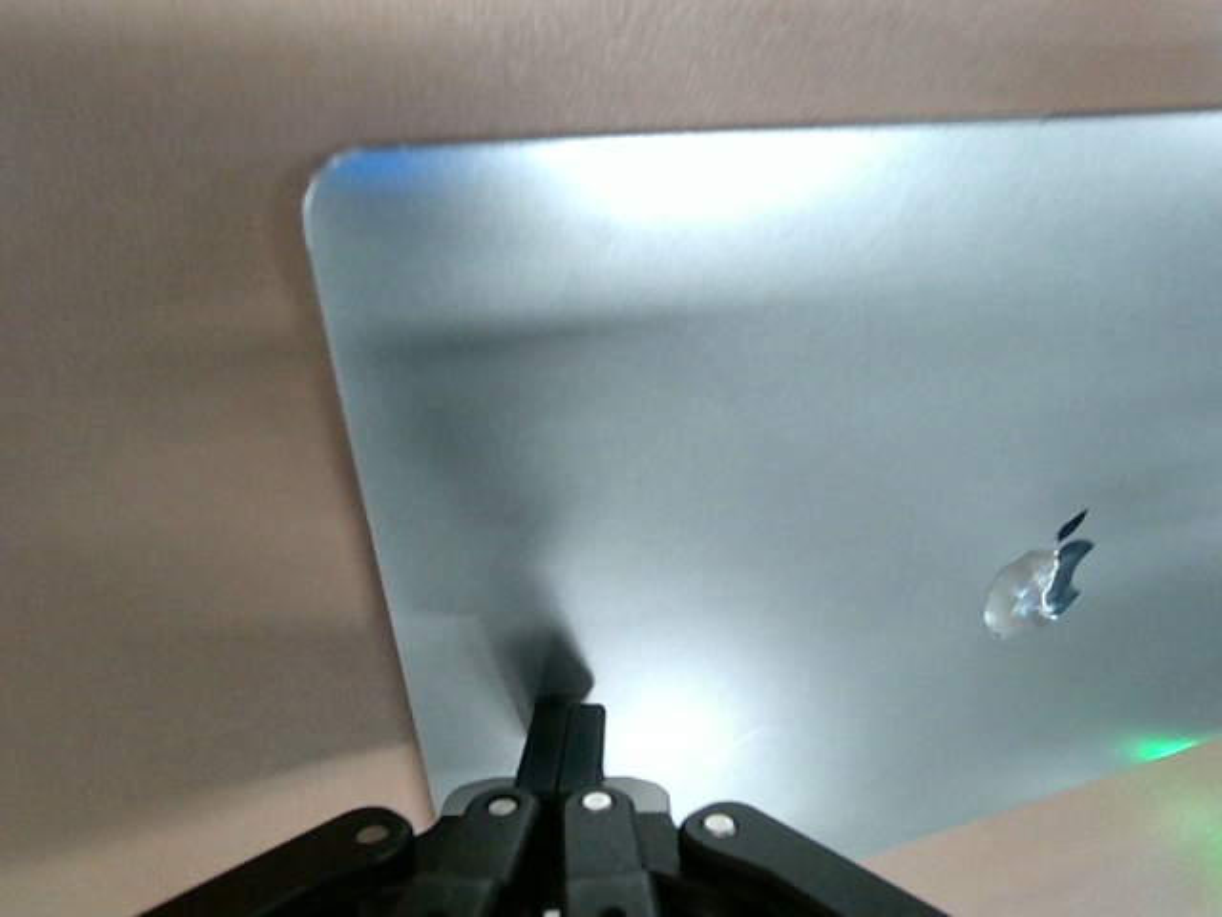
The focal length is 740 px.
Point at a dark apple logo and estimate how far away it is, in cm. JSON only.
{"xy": [1041, 583], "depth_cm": 19.8}
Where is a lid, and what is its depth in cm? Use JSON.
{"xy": [764, 421], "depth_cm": 14.5}
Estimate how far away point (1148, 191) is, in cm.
14.6
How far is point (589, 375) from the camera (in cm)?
12.8
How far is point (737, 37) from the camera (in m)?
0.110
